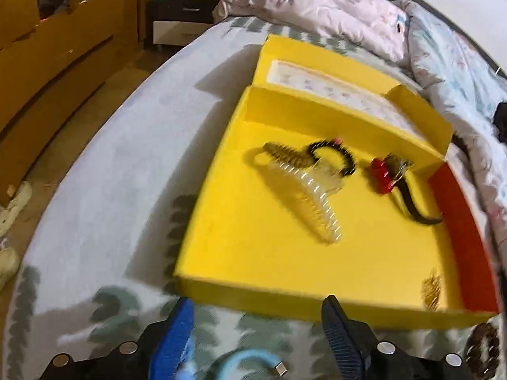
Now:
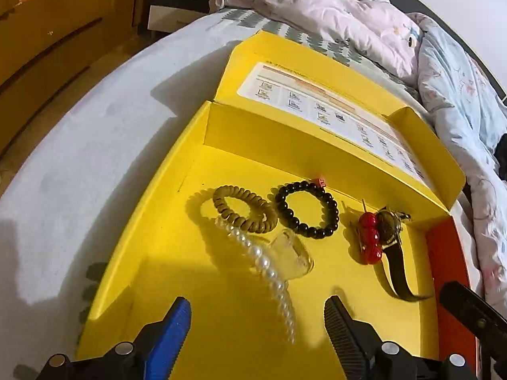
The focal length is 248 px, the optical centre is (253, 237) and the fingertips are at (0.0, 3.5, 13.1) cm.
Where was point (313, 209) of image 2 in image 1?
[335, 158]
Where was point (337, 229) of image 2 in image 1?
[355, 171]
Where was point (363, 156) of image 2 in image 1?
[369, 120]
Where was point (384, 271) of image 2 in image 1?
[396, 202]
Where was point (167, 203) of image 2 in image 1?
[230, 155]
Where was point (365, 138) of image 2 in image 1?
[368, 109]
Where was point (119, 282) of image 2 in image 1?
[209, 205]
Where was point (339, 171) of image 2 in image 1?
[352, 132]
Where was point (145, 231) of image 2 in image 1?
[220, 172]
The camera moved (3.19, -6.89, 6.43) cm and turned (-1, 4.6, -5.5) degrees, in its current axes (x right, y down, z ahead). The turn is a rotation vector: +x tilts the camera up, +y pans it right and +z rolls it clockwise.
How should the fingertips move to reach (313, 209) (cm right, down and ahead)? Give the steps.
Match in image 1: (335, 158)
Lens distortion: too large to triangulate
Estimated depth ≈ 24.1 cm
Right of the camera ≈ 6.0 cm
Down from the camera ≈ -2.8 cm
From the fingertips = (right, down, depth) − fingertips = (6.0, -2.8, 24.1) − (0.0, 3.5, 13.1) = (6.0, -6.3, 11.0) cm
Would the fingertips close on that exact spot? no
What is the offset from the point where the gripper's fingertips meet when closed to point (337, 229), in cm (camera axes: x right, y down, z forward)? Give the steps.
Match in image 1: (355, 171)
Lens distortion: too large to triangulate
Estimated depth ≈ 23.0 cm
Right of the camera ≈ 8.1 cm
Down from the camera ≈ -0.8 cm
From the fingertips = (right, down, depth) − fingertips = (8.1, -0.8, 23.0) − (0.0, 3.5, 13.1) = (8.1, -4.3, 9.9) cm
Would the fingertips close on that exact spot? no
